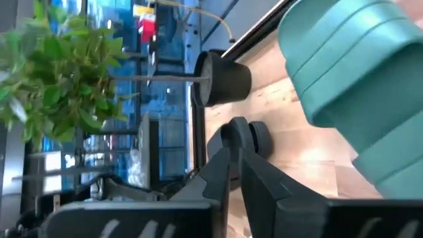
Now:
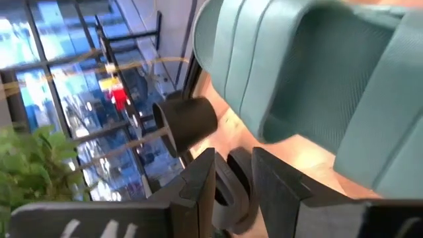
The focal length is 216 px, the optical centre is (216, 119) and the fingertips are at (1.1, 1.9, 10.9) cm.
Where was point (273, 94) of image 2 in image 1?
[346, 89]
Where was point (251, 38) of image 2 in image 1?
[351, 41]
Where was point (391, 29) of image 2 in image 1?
out of view
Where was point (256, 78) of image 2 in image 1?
[337, 72]
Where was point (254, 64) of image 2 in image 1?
[342, 62]
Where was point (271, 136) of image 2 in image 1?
[318, 121]
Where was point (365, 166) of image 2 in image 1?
[380, 167]
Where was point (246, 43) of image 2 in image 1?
[344, 42]
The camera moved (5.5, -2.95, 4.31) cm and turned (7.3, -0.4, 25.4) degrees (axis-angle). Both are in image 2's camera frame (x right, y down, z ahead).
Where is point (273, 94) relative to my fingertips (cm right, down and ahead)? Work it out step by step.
In image 1: (346, 89)
Lens distortion: small
Corrected for the turn = (346, 89) rotated by (-7.3, 0.4, -25.4) degrees = (326, 64)
Parallax in x = 326 − 273 = 53 px
Pixels from centre = 326 − 216 = 110 px
Depth = (focal length × move right − pixels from centre × move ahead) / parallax = (216 × 5.5 − 110 × 4.31) / 53 = (1188 − 474.1) / 53 = 713.9 / 53 = 13.5 cm
Right of the camera = (x − centre x) × depth / focal length = (273 − 216) × 13.5 / 216 = 3.6 cm
Down from the camera = (y − centre y) × depth / focal length = (94 − 119) × 13.5 / 216 = -1.6 cm
From the fingertips = (right, down, depth) − fingertips = (3.6, -1.6, 13.5) − (1.1, 1.9, 10.9) = (2.5, -3.5, 2.6) cm
If I closed now, would that point be between the fingertips? no
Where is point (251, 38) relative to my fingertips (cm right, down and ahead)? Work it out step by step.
In image 1: (351, 41)
Lens distortion: small
Corrected for the turn = (351, 41) rotated by (-7.3, 0.4, -25.4) degrees = (307, 22)
Parallax in x = 307 − 251 = 56 px
Pixels from centre = 307 − 216 = 91 px
Depth = (focal length × move right − pixels from centre × move ahead) / parallax = (216 × 5.5 − 91 × 4.31) / 56 = (1188 − 392.21) / 56 = 795.79 / 56 = 14.2 cm
Right of the camera = (x − centre x) × depth / focal length = (251 − 216) × 14.2 / 216 = 2.3 cm
Down from the camera = (y − centre y) × depth / focal length = (38 − 119) × 14.2 / 216 = -5.3 cm
From the fingertips = (right, down, depth) − fingertips = (2.3, -5.3, 14.2) − (1.1, 1.9, 10.9) = (1.2, -7.2, 3.3) cm
If I closed now, would that point be between the fingertips? no
